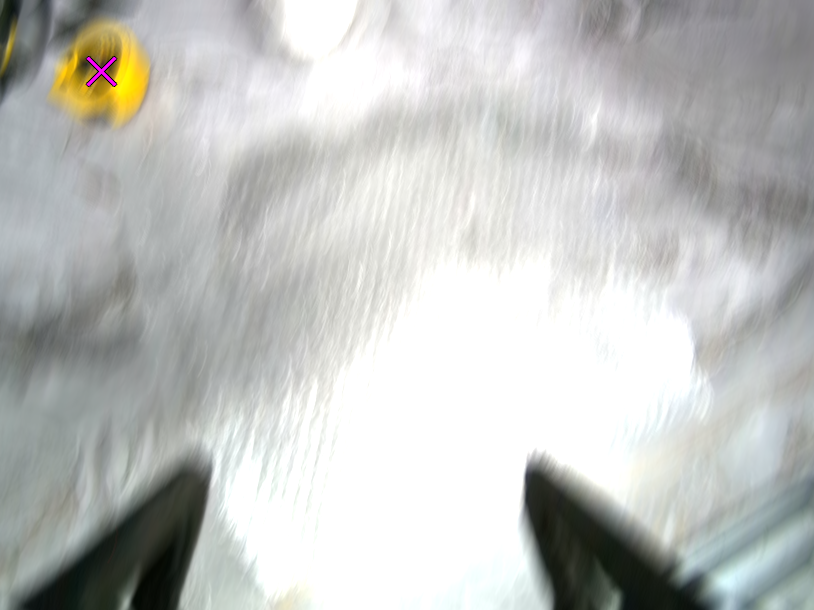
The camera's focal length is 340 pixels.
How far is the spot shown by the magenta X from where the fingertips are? 34.4 centimeters
